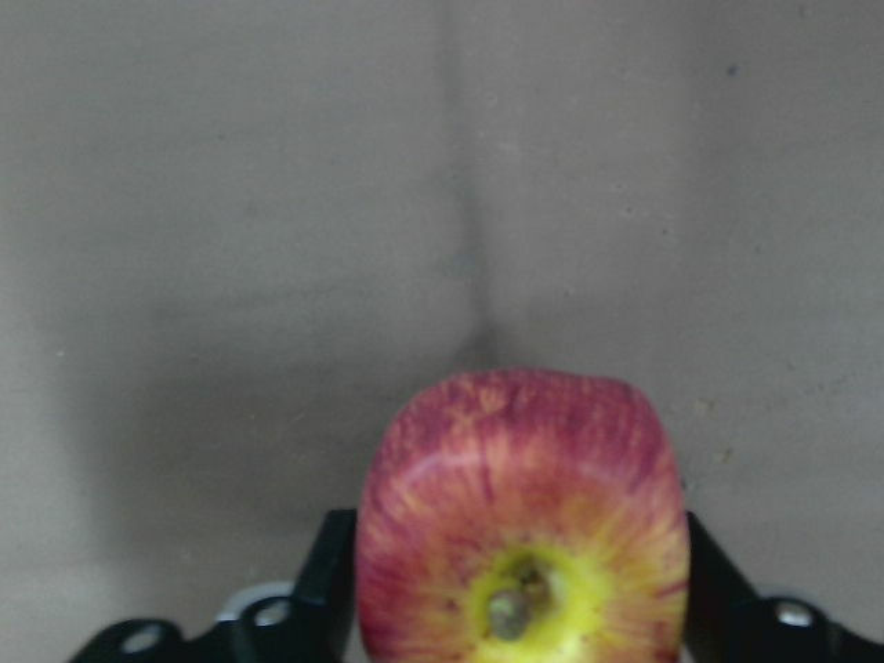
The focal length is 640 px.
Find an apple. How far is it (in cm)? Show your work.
Pixel: (522, 525)
Opposite edges: (359, 515), (684, 515)
Size in the image = 684 - 359 = 325 px
Actual size ≈ 6.0 cm
Depth = focal length × actual size / size in the image = 640 × 6.0 / 325 = 11.8 cm
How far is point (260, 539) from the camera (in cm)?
20.6
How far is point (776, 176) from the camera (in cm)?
18.8
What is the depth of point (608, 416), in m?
0.122
